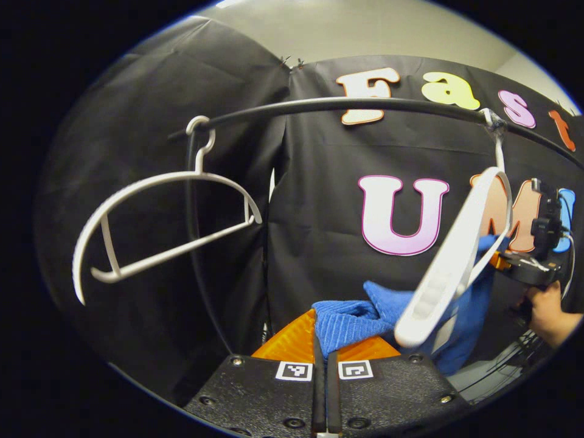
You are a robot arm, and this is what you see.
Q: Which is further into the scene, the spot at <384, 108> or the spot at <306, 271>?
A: spot at <306, 271>
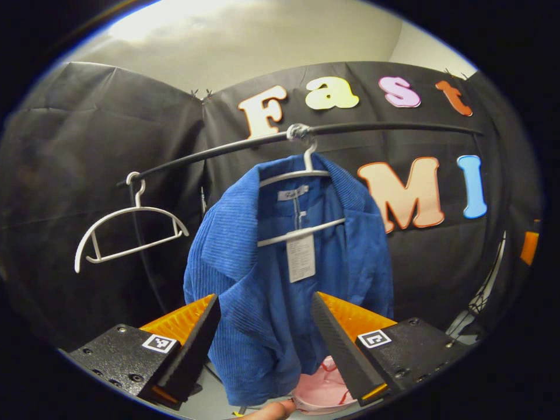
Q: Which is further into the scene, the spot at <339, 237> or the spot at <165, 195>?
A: spot at <165, 195>
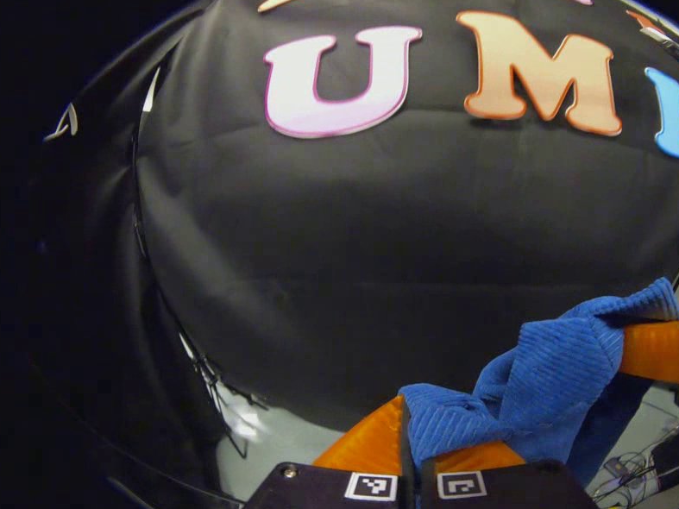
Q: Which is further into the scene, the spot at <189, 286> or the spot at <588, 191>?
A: spot at <189, 286>
